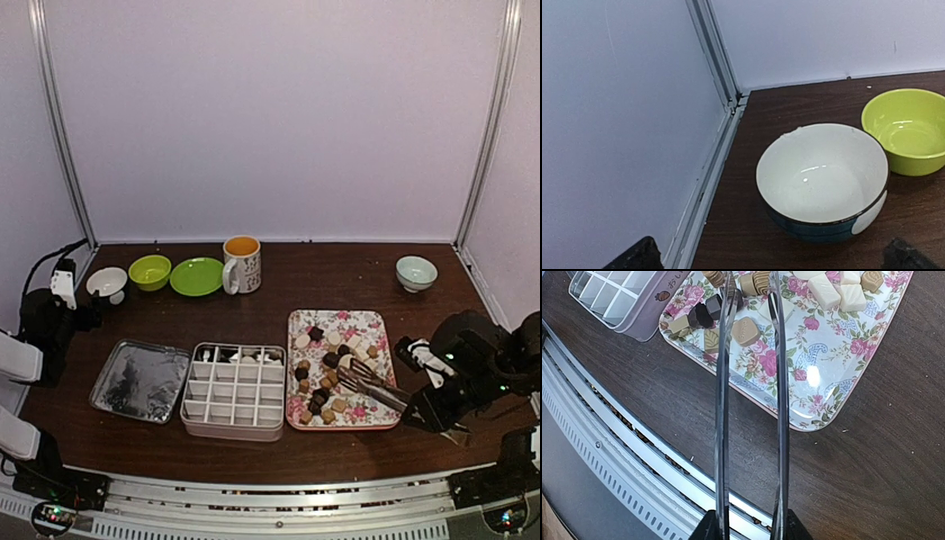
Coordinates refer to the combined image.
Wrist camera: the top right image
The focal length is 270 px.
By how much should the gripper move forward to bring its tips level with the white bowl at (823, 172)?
about 0.149m
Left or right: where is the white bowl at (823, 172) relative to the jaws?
right
